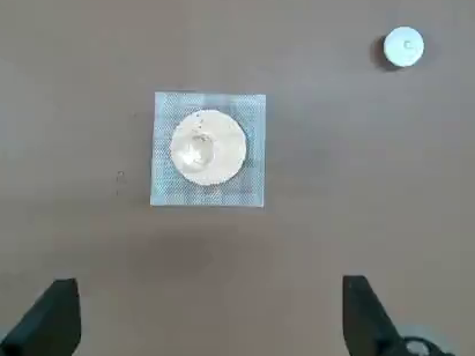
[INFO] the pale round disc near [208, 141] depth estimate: 49 centimeters
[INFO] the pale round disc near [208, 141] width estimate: 8 centimeters
